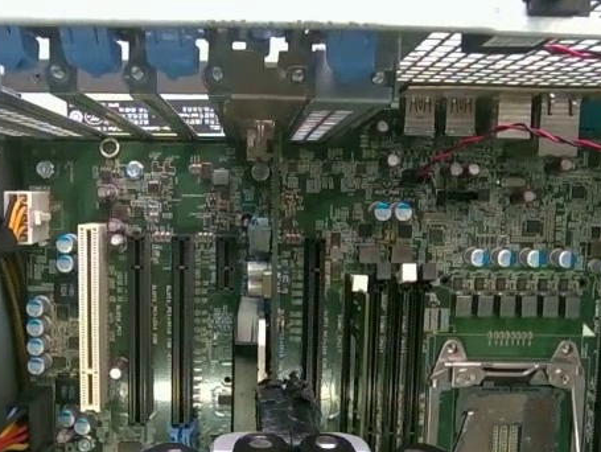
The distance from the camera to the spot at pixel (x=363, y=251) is 9.6 inches.
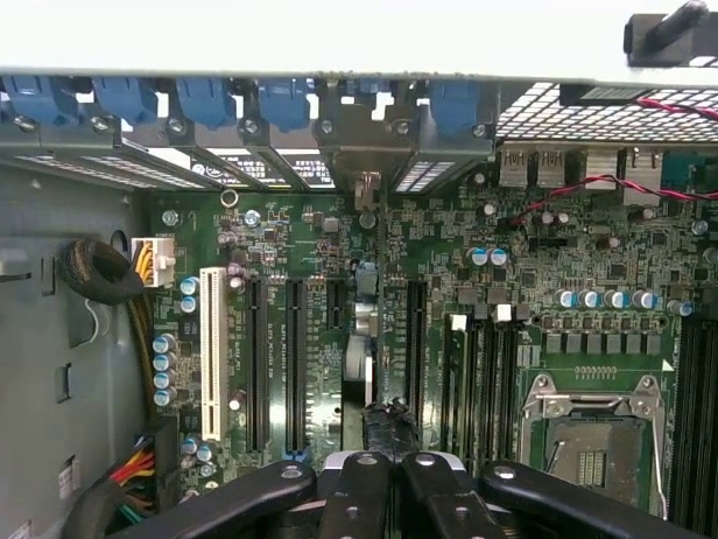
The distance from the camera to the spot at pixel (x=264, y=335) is 9.3 inches.
